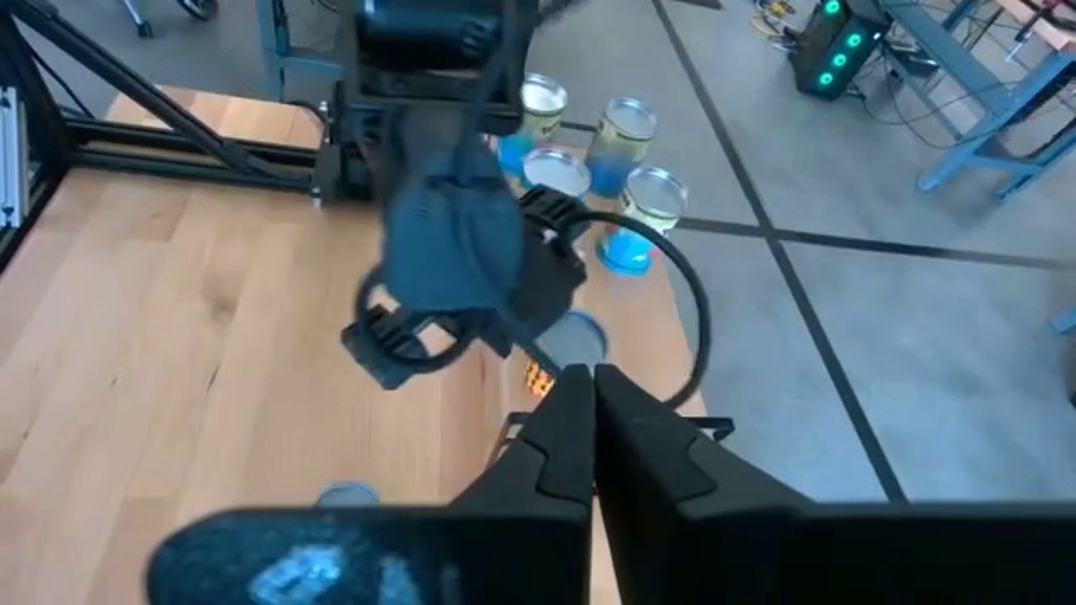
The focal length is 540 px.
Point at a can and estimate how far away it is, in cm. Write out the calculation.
Position in the image: (626, 133)
Endpoints: (594, 192), (640, 101)
Size in the image = sqrt((640 - 594)^2 + (192 - 101)^2) = 102 px
Physical size: about 12.0 cm
Distance = focal length * physical size / size in the image = 540 * 12.0 / 102 = 63.5 cm
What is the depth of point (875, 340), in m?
2.123
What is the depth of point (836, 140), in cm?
307.3
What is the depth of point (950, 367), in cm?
213.2
